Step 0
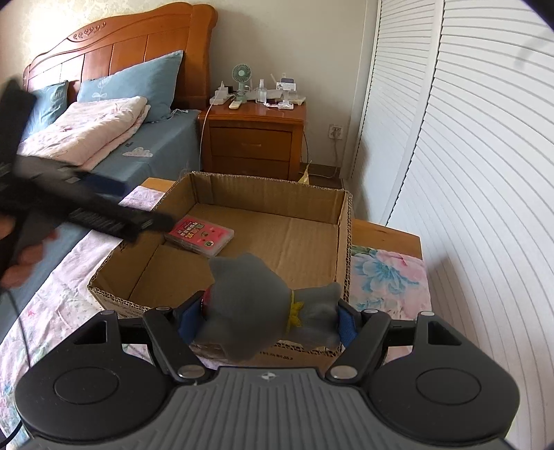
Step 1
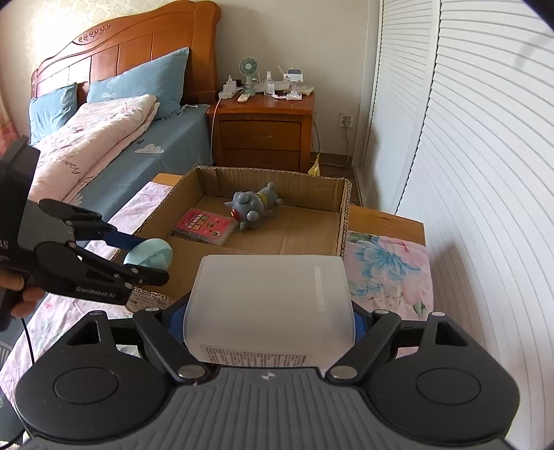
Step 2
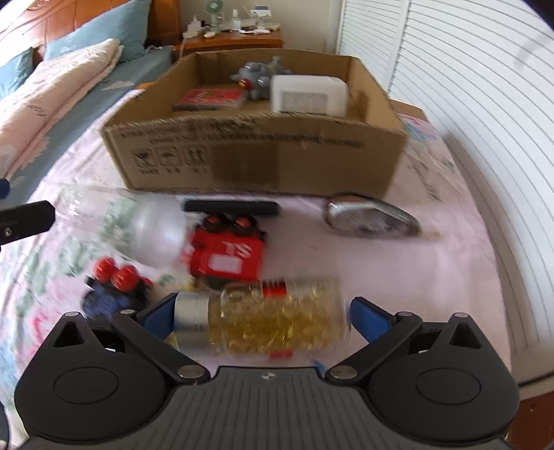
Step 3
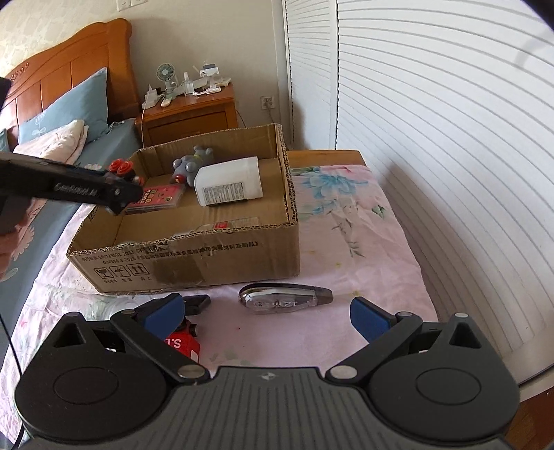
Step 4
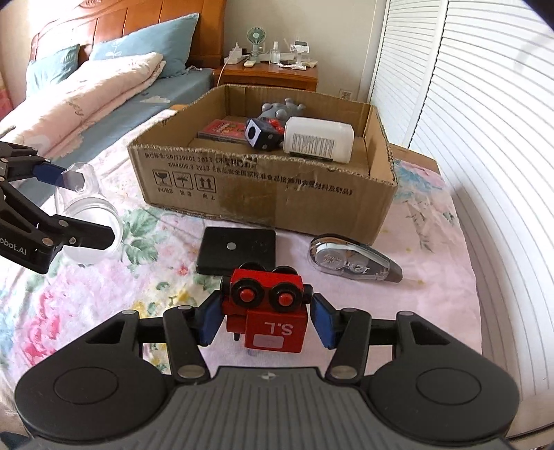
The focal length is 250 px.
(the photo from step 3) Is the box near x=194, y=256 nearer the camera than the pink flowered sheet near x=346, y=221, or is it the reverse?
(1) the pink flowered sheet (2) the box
(2) the box
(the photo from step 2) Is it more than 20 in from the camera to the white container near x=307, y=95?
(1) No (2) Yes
(1) No
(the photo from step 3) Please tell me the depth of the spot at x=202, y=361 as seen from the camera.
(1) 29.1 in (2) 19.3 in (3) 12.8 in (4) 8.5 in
(4) 8.5 in
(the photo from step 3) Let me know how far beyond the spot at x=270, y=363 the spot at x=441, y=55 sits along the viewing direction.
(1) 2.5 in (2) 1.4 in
(2) 1.4 in
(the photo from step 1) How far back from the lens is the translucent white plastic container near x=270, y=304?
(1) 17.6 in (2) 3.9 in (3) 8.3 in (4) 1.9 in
(2) 3.9 in
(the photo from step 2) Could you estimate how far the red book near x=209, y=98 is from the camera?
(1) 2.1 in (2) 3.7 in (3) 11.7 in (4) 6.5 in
(3) 11.7 in
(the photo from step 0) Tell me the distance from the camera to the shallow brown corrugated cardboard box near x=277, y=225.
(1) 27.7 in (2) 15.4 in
(2) 15.4 in
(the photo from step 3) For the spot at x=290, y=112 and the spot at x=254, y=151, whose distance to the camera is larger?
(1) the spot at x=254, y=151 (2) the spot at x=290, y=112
(2) the spot at x=290, y=112
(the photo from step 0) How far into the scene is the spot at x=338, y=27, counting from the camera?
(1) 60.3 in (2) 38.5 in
(2) 38.5 in
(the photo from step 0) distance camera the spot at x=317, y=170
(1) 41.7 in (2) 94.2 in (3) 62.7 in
(3) 62.7 in
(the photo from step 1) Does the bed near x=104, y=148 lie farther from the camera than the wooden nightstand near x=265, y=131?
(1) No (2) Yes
(1) No
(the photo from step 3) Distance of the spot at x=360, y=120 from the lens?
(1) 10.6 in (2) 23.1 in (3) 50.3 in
(2) 23.1 in
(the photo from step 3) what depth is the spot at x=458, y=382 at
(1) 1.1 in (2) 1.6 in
(2) 1.6 in
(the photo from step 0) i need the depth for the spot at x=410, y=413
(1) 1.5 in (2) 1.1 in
(1) 1.5 in
